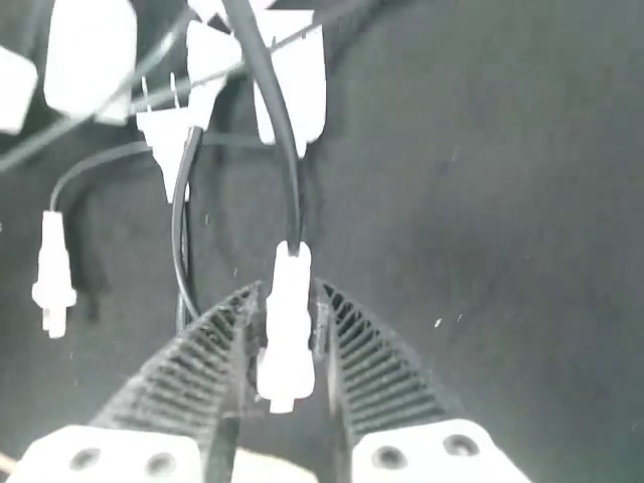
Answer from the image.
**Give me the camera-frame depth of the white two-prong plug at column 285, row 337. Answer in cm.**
12.0 centimetres

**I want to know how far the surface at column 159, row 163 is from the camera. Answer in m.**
0.208 metres

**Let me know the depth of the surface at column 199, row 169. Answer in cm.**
21.6 centimetres

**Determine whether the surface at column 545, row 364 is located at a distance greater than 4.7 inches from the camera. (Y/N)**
Y

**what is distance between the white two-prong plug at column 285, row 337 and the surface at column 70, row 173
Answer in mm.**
149 millimetres

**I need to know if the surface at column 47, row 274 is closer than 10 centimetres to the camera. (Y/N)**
N

